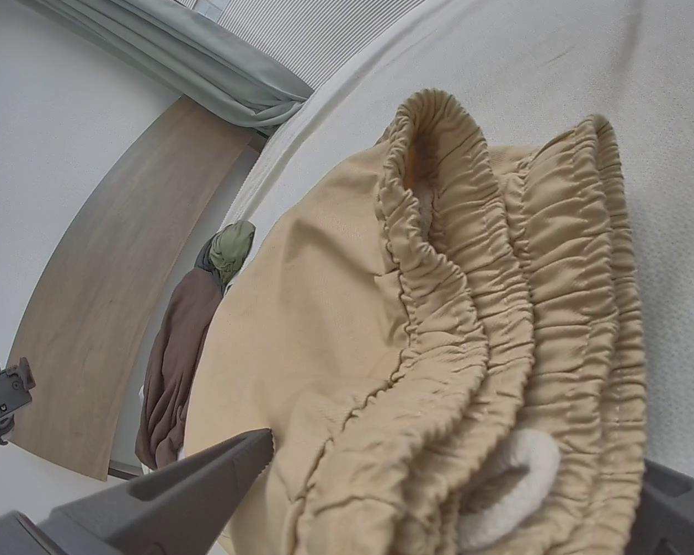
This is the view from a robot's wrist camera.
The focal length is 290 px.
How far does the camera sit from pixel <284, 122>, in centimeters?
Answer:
119.2
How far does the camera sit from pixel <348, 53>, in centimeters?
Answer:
102.1
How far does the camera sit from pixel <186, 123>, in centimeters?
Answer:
111.1
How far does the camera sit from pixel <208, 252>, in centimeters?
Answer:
55.4
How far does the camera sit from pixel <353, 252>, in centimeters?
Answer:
11.7
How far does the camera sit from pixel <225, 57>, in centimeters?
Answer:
98.9
